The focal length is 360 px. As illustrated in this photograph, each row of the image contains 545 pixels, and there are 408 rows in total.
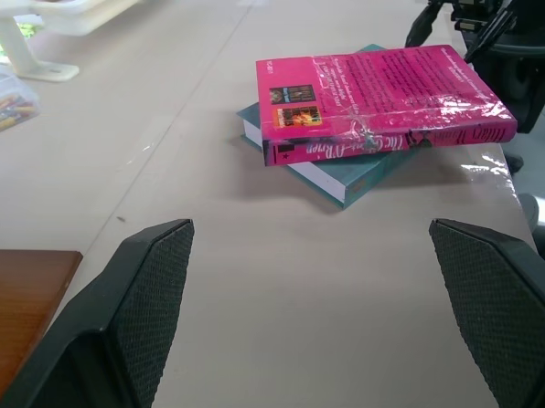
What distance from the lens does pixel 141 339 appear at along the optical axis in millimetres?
67

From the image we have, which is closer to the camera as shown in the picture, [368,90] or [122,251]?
[122,251]

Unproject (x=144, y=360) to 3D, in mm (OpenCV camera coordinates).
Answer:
(-24, 30, 68)

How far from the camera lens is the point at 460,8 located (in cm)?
40.3

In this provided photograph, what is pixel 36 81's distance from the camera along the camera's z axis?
506 millimetres

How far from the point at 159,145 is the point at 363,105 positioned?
0.21m

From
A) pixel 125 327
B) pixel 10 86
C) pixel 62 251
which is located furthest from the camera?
pixel 10 86

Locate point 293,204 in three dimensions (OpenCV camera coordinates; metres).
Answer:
(0.018, 0.000, 0.310)

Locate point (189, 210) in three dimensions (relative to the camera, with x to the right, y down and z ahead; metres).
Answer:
(-0.072, 0.006, 0.317)

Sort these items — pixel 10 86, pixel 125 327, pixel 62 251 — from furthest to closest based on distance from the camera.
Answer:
pixel 10 86 > pixel 62 251 > pixel 125 327

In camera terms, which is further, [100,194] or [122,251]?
[100,194]

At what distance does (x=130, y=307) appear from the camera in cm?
6.4

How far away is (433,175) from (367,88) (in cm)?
10.7

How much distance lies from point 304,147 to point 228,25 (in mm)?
428

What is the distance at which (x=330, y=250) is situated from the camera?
0.28 metres

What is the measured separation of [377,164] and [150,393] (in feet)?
0.92

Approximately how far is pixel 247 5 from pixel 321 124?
501mm

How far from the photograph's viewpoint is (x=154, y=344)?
0.237 feet

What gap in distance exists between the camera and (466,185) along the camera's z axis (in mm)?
318

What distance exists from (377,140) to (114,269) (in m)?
0.27

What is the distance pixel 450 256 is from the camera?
0.304ft

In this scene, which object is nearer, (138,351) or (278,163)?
(138,351)

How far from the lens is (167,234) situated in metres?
0.09
